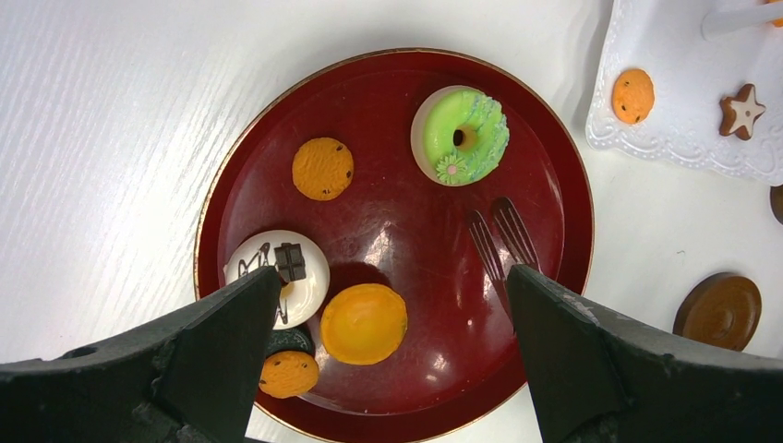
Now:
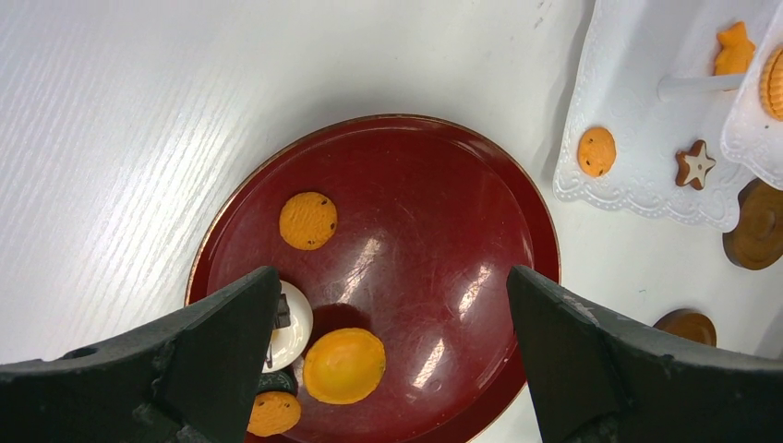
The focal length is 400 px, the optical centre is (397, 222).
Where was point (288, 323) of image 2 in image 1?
[304, 275]
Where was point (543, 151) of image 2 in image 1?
[575, 95]
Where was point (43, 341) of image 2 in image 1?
[53, 296]
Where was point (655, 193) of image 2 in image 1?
[696, 143]
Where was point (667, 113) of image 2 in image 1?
[711, 52]
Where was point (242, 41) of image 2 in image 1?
out of view
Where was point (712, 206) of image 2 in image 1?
[760, 158]
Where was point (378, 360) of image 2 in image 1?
[399, 318]
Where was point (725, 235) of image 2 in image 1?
[773, 190]
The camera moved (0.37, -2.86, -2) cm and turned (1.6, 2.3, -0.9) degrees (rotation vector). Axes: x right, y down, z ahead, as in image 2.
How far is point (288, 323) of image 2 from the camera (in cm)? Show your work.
Match in image 1: (304, 275)
Lens distortion: small
With the camera's turn undone = (304, 275) rotated by (-1.6, -2.3, 0.9) degrees = (286, 285)
Parallax in y = 285 - 323 = -38 px
Pixels from centre = 285 - 222 = 63 px
Depth = (focal length * move down - pixels from centre * move ahead) / parallax = (400 * (-2.86) - 63 * (-2)) / (-38) = (-1144 - (-126)) / (-38) = -1018 / (-38) = 26.8 cm
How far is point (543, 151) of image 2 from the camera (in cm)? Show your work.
Match in image 1: (575, 95)
Lens distortion: small
With the camera's turn undone = (575, 95) rotated by (-1.6, -2.3, 0.9) degrees = (557, 112)
Parallax in y = 112 - 151 = -39 px
Pixels from centre = 112 - 222 = -110 px
Depth = (focal length * move down - pixels from centre * move ahead) / parallax = (400 * (-2.86) - (-110) * (-2)) / (-39) = (-1144 - 220) / (-39) = -1364 / (-39) = 35.0 cm
